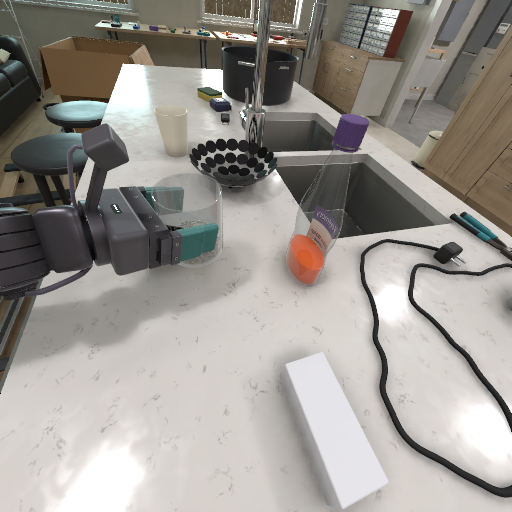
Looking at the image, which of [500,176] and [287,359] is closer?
[287,359]

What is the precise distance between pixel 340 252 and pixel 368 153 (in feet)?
1.70

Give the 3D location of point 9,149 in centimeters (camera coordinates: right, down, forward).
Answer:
(-237.1, -102.4, 230.7)

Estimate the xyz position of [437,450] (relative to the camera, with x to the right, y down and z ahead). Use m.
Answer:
(0.199, 0.214, 0.264)

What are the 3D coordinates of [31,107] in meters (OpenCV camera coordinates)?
(-2.834, -1.875, 3.027)

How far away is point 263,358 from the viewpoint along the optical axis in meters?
0.31

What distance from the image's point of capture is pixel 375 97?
12.022ft

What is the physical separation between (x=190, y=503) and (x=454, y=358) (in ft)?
1.21

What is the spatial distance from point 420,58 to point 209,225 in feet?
14.97

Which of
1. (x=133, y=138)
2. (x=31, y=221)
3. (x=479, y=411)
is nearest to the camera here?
(x=31, y=221)

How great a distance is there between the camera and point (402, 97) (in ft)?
11.73

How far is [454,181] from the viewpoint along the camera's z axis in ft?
7.97

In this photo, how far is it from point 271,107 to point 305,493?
1.18m

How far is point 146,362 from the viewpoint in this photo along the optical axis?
29.5cm

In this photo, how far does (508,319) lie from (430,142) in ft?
10.39

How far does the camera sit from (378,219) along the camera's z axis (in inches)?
31.02

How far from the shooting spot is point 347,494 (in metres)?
0.20

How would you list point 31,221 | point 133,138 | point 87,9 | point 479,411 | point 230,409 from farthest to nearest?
point 87,9 → point 133,138 → point 479,411 → point 230,409 → point 31,221

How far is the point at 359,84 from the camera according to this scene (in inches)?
136.38

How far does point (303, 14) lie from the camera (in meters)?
3.83

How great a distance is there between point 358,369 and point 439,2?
4556 mm

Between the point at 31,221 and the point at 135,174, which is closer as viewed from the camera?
the point at 31,221

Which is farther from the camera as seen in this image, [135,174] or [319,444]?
[135,174]
